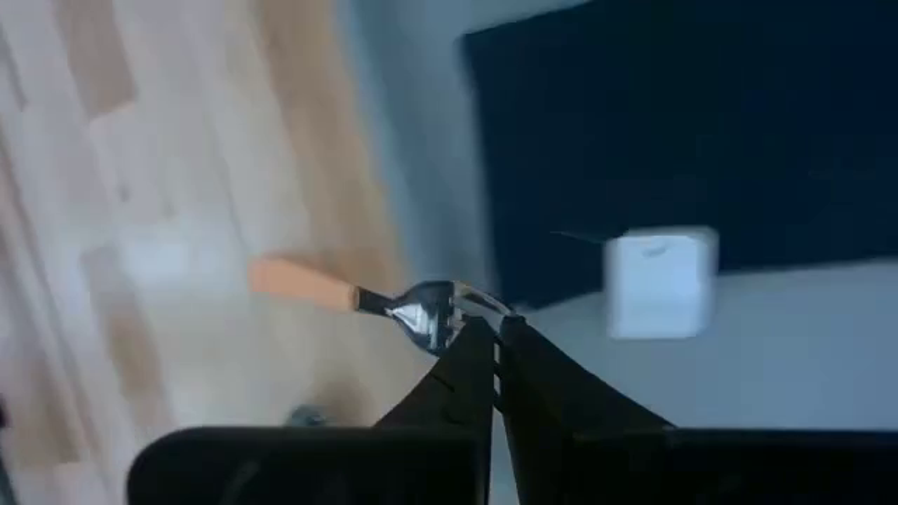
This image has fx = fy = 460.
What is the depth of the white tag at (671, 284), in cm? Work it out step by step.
Physical span ~ 4.0 cm
Opposite edges: (606, 284), (712, 284)
Apparent span = 712 - 606 = 106 px
Distance from the camera = focal length * physical span / apparent span = 460 * 4.0 / 106 = 17.4 cm
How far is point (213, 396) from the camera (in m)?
0.27
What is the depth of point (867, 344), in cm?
17.5
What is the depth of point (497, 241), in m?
0.19
